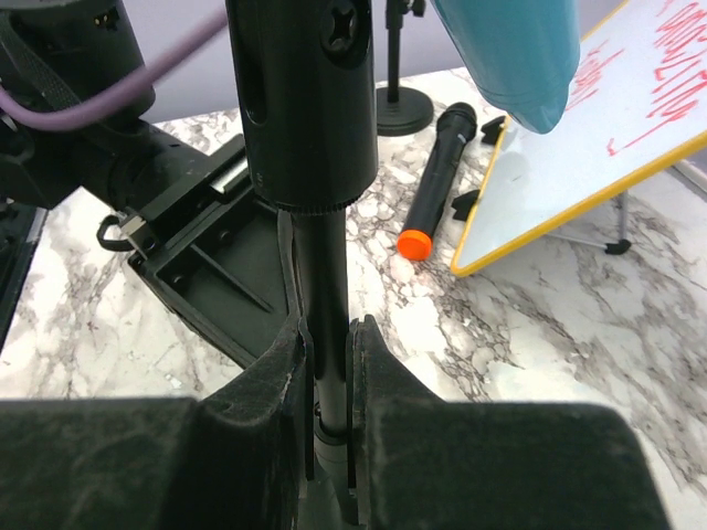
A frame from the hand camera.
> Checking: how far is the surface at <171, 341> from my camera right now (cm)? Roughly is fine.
around 37 centimetres
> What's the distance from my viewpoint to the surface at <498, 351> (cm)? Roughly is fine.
around 35 centimetres
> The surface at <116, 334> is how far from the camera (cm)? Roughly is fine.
around 38 centimetres
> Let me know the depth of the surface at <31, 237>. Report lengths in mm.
around 476 millimetres
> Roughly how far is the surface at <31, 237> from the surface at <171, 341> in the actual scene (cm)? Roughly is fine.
around 25 centimetres
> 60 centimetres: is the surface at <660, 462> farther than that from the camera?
no
